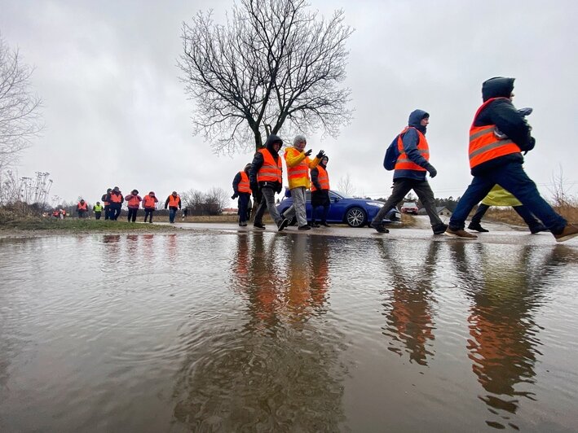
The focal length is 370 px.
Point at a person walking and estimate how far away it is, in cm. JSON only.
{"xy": [503, 161], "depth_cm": 373.7}
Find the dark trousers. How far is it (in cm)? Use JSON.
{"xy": [513, 185], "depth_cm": 368.0}
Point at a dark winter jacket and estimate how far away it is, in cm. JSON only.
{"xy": [503, 122], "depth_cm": 364.8}
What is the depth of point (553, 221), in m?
3.532
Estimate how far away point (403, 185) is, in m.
5.128
